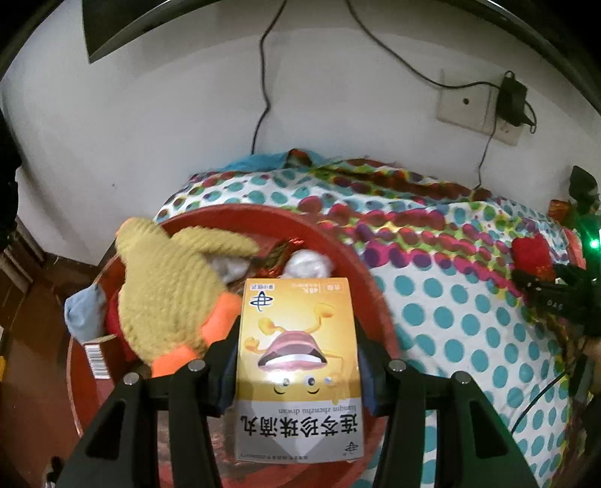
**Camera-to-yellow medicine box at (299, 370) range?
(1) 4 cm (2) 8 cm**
2

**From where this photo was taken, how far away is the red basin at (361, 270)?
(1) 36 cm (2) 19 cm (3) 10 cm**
2

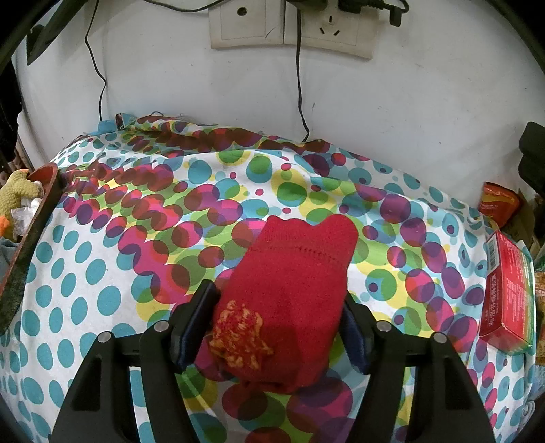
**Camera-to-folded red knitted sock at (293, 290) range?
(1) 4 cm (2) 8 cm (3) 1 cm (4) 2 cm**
2

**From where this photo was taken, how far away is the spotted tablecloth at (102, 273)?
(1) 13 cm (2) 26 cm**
1

